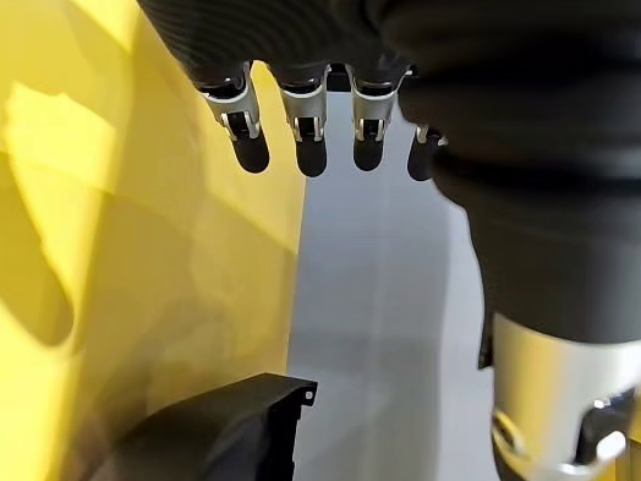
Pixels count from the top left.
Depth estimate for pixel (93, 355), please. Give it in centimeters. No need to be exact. 17 cm
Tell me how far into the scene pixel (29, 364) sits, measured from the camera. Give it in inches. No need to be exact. 6 in
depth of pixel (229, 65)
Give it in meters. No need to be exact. 0.11 m
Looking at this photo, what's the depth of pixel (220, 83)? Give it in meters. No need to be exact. 0.13 m
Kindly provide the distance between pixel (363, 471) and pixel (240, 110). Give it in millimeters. 608 mm
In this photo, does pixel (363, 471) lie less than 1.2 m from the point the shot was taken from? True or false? true
